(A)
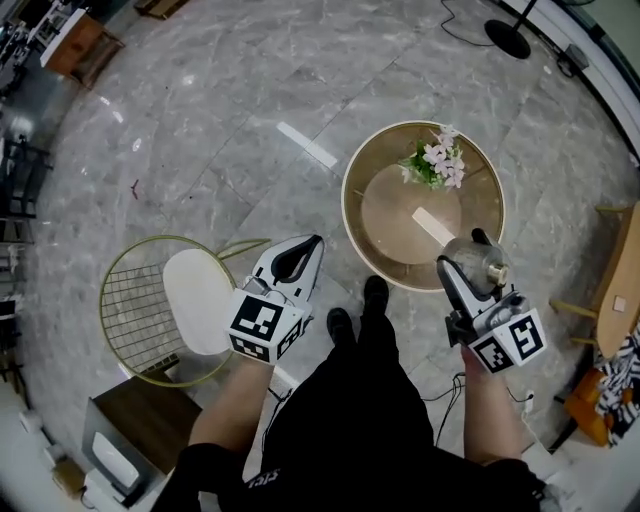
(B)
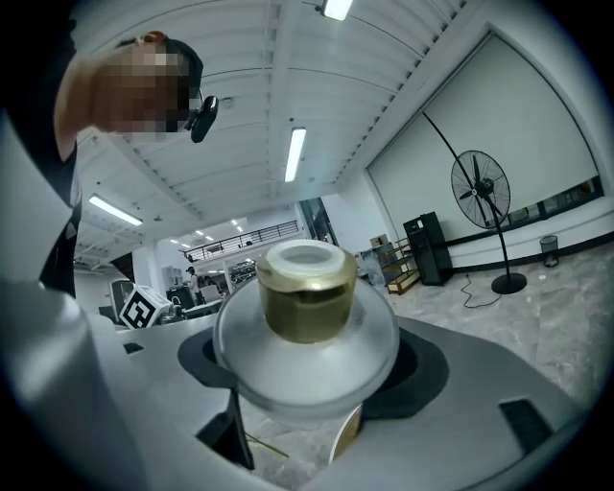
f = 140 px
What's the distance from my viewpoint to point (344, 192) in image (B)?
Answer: In camera coordinates, point (344, 192) in image (B) has a depth of 4.08 meters.
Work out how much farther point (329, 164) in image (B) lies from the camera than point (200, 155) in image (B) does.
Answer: Along the optical axis, point (329, 164) in image (B) is offset behind point (200, 155) in image (B) by 1.48 meters.
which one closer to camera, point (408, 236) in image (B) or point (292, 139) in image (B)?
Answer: The nearer to the camera, of point (408, 236) in image (B) and point (292, 139) in image (B), is point (292, 139) in image (B).
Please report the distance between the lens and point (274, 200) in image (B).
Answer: The camera is separated from point (274, 200) in image (B) by 3.82 meters.
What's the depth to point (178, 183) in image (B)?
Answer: Relative to the camera, point (178, 183) in image (B) sits at a depth of 1.99 meters.
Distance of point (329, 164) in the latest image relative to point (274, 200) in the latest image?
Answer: The distance of point (274, 200) in the latest image from point (329, 164) in the latest image is about 1.71 meters.
